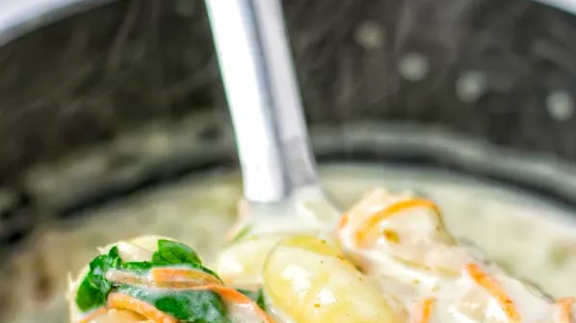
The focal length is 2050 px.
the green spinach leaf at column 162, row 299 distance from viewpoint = 0.348 m
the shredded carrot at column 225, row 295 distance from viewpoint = 0.354 m
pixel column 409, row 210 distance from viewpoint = 0.384 m
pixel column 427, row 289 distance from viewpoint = 0.370 m
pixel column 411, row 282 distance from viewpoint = 0.372 m
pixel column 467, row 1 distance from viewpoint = 0.473 m
